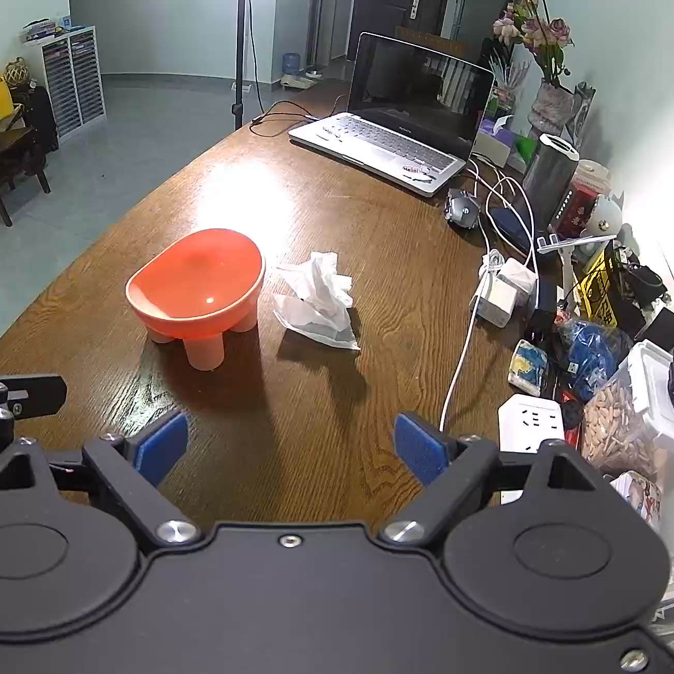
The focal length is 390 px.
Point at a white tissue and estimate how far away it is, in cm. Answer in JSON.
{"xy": [317, 314], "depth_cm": 41.1}
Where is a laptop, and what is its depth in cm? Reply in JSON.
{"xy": [409, 125], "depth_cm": 75.3}
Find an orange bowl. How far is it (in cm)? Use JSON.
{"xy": [199, 289], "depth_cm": 39.0}
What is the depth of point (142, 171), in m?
2.03
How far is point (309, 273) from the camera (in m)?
0.41
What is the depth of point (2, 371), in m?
0.36
